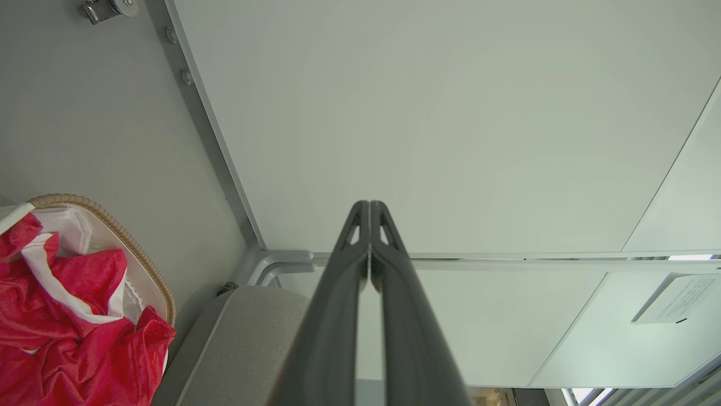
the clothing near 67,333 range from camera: 324 mm
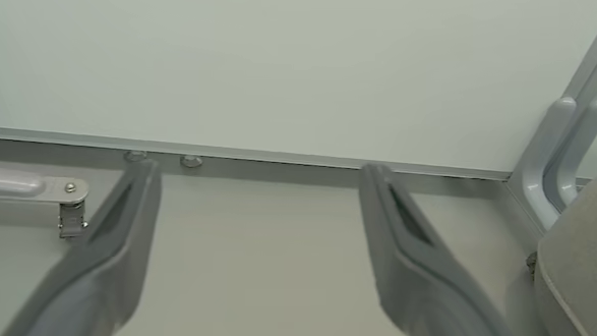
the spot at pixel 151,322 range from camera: 609 mm
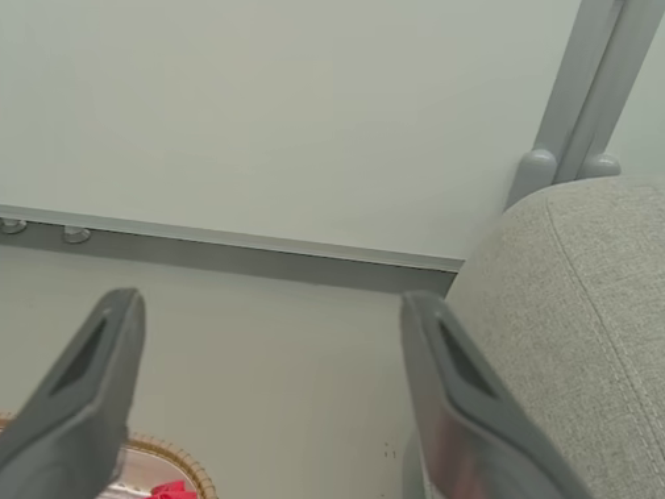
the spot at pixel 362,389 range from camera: 738 mm
